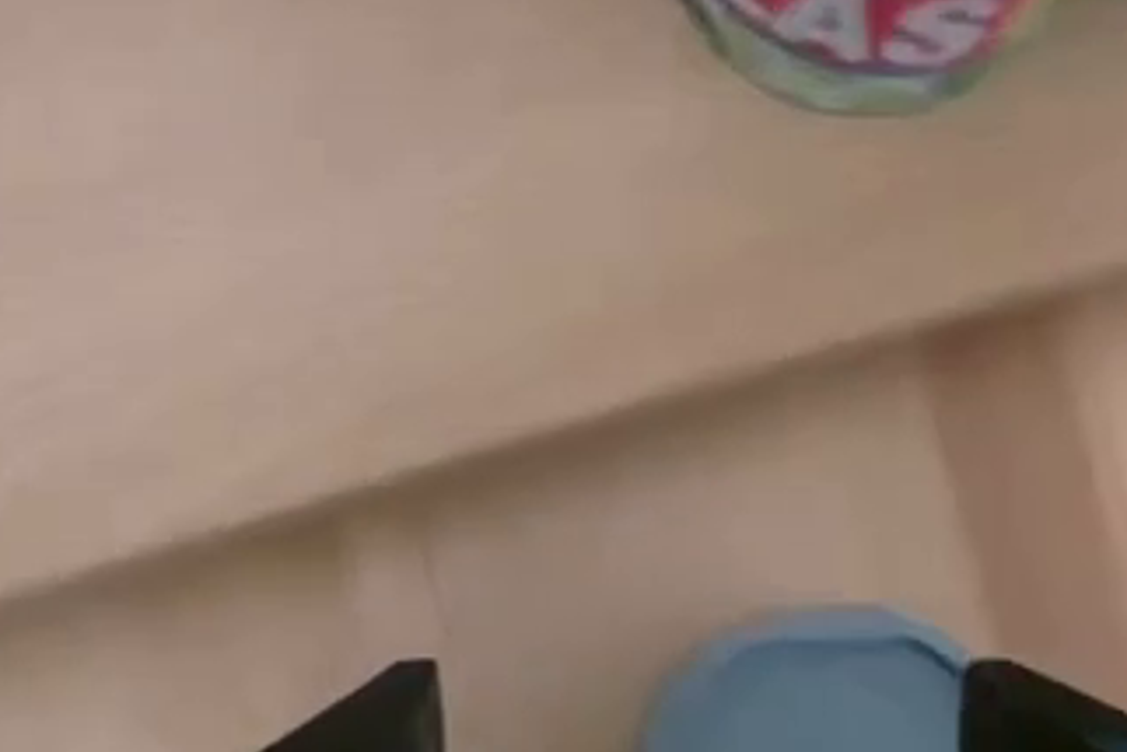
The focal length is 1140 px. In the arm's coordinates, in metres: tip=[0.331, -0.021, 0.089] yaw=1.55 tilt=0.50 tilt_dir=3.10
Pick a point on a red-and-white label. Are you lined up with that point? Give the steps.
Red-and-white label: pixel (880, 12)
Going straight down, the gripper lands at: (677, 684)
Error right in the image ≈ 0.023 m
Error up in the image ≈ 0.084 m
Image right, in the arm's axes = (cos(yaw), sin(yaw)) = (cos(1.55), sin(1.55)) = (0.021, 1.000)
Image up, in the arm's axes = (-sin(yaw), cos(yaw)) = (-1.000, 0.021)
Move = error right × image right + error up × image up = 0.023 × (0.021, 1.000) + 0.084 × (-1.000, 0.021) = (-0.084, 0.025) m
New position = tip + move = (0.331, -0.021) + (-0.084, 0.025) = (0.247, 0.004) m
Distance to move = √((-0.084)² + 0.025²) = 0.088 m
Lined up (within 0.02 m)? 0.088 ≥ 0.02, so no
